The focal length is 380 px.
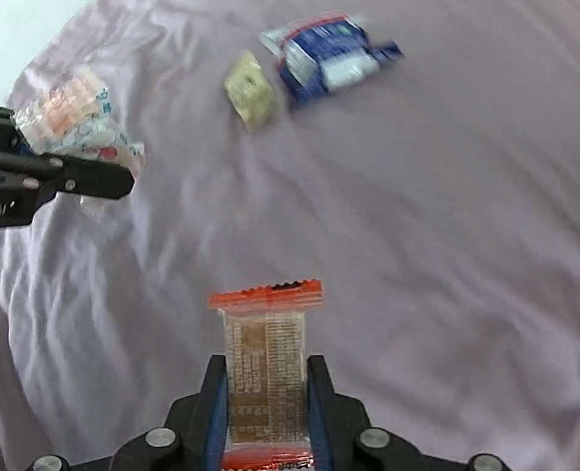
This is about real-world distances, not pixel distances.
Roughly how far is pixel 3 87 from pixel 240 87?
1.20 m

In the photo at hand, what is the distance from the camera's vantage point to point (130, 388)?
0.19 meters

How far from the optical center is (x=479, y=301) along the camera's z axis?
0.17 metres

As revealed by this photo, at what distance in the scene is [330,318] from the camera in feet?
0.60

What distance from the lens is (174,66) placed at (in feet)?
0.91

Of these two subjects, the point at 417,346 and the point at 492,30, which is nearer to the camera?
the point at 417,346

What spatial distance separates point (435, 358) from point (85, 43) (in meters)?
0.45

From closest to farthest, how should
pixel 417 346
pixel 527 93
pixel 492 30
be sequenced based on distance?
pixel 417 346 < pixel 527 93 < pixel 492 30

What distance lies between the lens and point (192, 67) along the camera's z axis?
0.27 meters

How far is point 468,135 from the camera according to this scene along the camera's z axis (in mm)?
200

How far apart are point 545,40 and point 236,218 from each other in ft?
0.88

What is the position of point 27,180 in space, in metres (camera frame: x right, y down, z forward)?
(-0.106, -0.025, 0.126)

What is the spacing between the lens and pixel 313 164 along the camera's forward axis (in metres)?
0.21

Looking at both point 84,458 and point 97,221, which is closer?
point 84,458

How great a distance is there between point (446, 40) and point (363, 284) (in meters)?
0.19

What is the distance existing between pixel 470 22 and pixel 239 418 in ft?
0.96

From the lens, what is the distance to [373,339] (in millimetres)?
174

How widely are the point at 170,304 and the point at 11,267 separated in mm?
163

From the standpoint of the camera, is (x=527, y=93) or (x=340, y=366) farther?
(x=527, y=93)

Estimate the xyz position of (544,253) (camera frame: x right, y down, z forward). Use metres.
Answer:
(0.137, 0.007, 0.169)

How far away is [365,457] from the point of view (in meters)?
0.07

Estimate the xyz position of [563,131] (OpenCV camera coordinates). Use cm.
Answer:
(17.6, -7.1, 18.9)

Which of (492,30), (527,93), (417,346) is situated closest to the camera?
(417,346)
